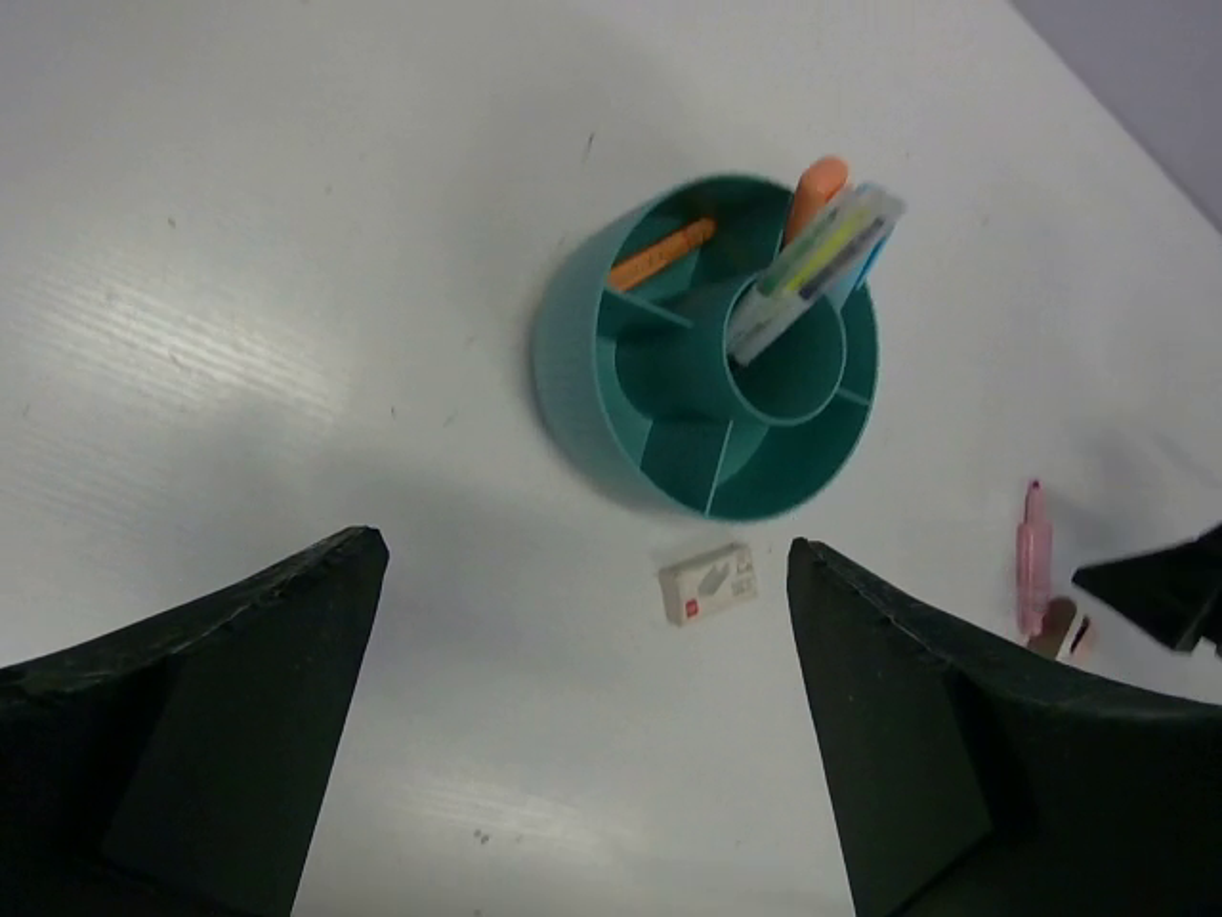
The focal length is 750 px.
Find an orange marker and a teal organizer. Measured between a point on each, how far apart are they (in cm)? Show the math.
Orange marker: pixel (663, 253), depth ≈ 34.6 cm
Teal organizer: pixel (646, 405), depth ≈ 36.3 cm
Gap across the image ≈ 7.0 cm
Depth gap = 36.3 − 34.6 = 1.7 cm
Distance = √(gap across the image² + depth gap²) = √(7.0² + 1.7²) = 7.2 cm
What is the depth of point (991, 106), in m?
0.510
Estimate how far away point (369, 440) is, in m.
0.345
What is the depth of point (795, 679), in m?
0.462
